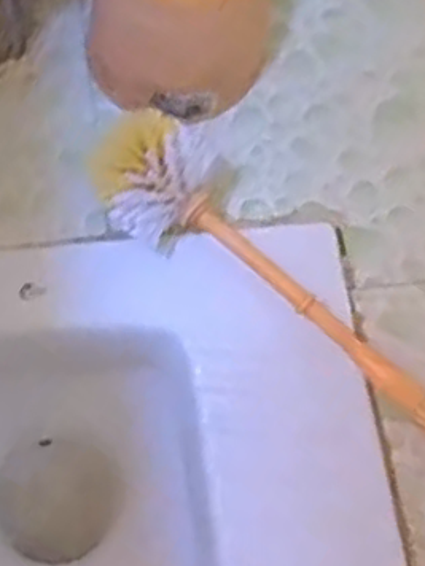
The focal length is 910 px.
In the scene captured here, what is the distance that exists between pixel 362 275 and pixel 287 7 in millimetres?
230

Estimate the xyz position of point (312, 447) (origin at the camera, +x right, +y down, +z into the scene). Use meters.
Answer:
(0.062, 0.102, 0.590)

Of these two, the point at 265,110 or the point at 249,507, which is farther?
the point at 265,110

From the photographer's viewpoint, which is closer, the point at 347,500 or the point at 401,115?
the point at 347,500

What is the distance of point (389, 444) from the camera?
0.596 m

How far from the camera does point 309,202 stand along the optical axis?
25.73 inches

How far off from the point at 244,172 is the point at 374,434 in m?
0.202

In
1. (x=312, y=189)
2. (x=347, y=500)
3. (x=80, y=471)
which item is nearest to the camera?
(x=347, y=500)

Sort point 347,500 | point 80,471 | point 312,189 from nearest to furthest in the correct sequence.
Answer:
point 347,500, point 312,189, point 80,471

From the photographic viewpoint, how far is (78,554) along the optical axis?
28.95 inches

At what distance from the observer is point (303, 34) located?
706 mm

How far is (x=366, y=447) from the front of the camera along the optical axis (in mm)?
591

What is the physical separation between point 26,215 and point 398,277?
0.852 ft

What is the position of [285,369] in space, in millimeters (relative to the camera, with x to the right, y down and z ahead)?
(47, 56, 609)

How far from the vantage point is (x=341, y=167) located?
667mm

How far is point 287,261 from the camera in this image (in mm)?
634

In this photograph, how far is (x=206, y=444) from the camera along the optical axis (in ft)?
1.976

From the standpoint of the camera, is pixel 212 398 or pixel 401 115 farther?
pixel 401 115

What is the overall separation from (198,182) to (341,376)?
15.6cm

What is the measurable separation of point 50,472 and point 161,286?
216mm

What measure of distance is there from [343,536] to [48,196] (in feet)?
0.963

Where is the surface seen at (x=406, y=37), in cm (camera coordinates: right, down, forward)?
(15.1, -19.2, 71.2)

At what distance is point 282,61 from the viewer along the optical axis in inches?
27.34
